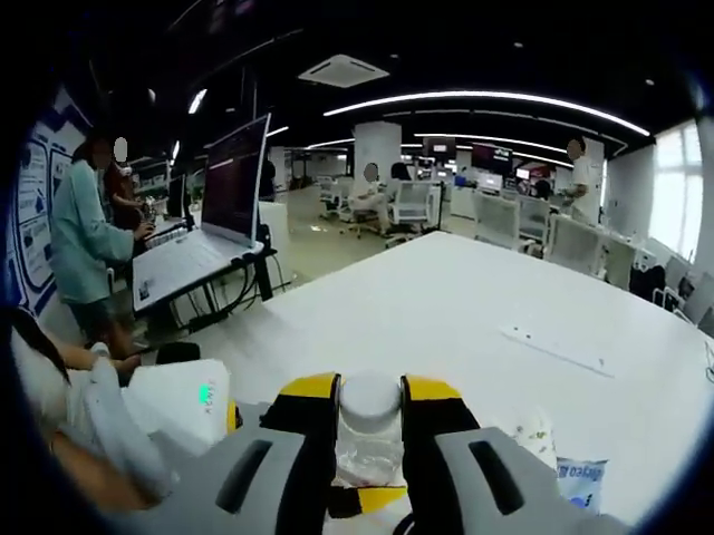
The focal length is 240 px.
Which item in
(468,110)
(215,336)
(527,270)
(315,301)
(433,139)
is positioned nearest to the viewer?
(215,336)

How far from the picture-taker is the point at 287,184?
5166 millimetres

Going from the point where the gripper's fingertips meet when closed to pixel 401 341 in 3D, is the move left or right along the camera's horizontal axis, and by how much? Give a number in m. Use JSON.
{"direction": "right", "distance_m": 0.048}

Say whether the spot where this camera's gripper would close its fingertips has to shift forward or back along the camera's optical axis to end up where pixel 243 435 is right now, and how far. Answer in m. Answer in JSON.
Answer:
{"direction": "back", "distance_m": 0.077}

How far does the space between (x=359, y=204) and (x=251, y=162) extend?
301.6 cm

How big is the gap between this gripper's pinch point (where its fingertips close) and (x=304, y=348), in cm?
28.8

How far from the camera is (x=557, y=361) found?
1.011 feet

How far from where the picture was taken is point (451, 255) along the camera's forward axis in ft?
2.566

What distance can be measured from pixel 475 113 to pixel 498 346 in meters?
5.626

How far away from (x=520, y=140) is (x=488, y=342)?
238.65 inches

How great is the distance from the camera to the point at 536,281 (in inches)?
23.67

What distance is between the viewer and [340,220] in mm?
4277

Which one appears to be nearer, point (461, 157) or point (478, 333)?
point (478, 333)

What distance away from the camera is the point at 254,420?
4.92 inches

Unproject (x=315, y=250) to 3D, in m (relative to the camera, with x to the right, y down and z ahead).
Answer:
(-0.685, -0.281, 3.033)

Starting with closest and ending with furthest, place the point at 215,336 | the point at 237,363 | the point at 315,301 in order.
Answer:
the point at 237,363
the point at 215,336
the point at 315,301

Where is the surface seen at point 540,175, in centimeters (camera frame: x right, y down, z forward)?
(432.2, -240.3, 432.9)

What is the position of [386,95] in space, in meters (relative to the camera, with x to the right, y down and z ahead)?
(0.364, -3.351, 3.534)

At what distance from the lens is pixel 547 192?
4.187 m

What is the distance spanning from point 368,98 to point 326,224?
8.940 feet

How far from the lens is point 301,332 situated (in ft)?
1.360

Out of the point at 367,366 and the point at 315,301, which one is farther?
the point at 315,301

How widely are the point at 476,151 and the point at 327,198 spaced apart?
2.820 metres

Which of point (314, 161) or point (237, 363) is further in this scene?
point (314, 161)

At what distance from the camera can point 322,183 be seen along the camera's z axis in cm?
438.0

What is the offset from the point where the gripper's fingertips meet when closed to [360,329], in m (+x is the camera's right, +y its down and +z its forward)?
(-0.023, 0.053, 0.303)

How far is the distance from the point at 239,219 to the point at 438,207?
11.393 feet
